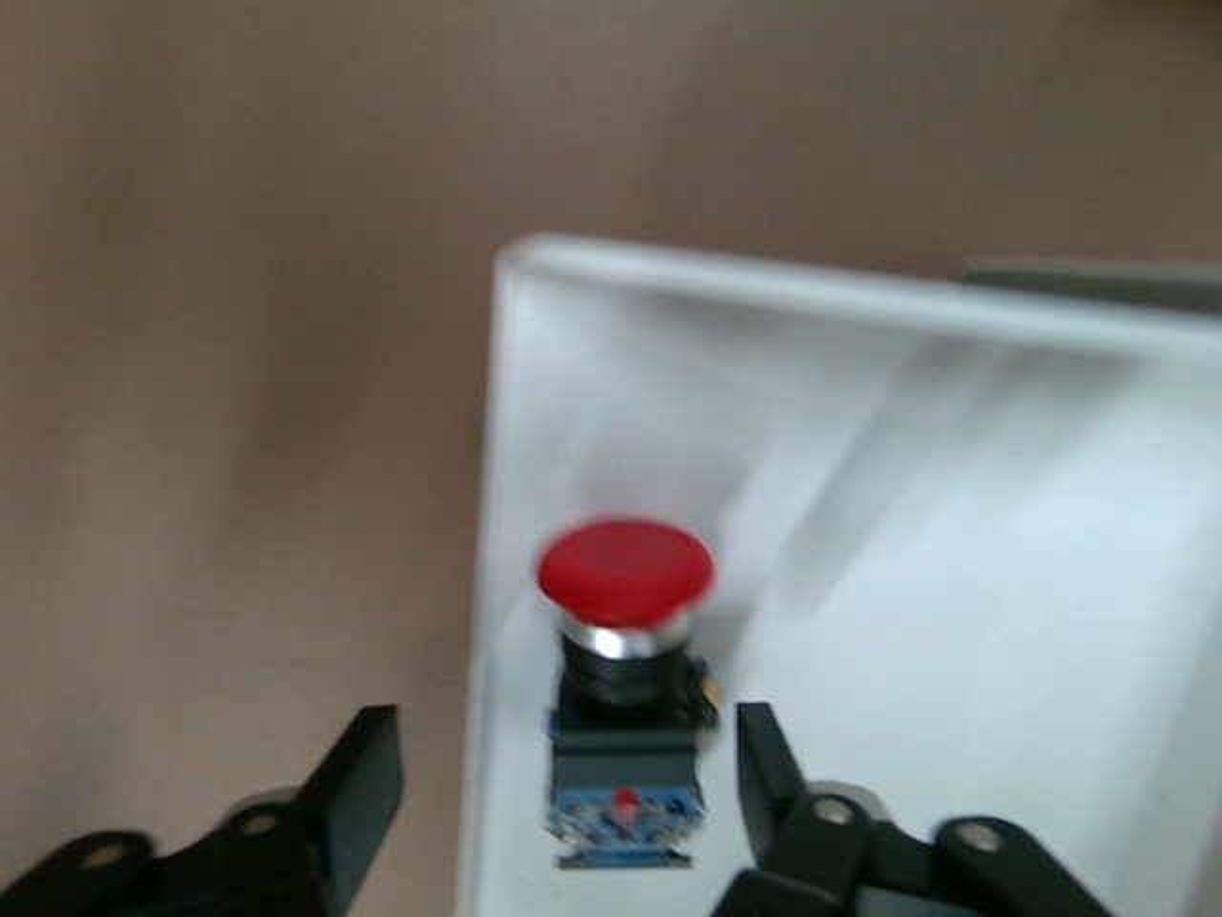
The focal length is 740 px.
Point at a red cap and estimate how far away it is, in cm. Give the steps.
Pixel: (617, 572)
Endpoints: (539, 573), (711, 573)
Span in pixels = 711 − 539 = 172 px
Real span ≈ 5.3 cm
Distance = focal length × real span / span in pixels = 740 × 5.3 / 172 = 22.8 cm
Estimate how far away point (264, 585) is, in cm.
34.2
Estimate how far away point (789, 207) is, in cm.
29.8
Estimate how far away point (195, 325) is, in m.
0.302
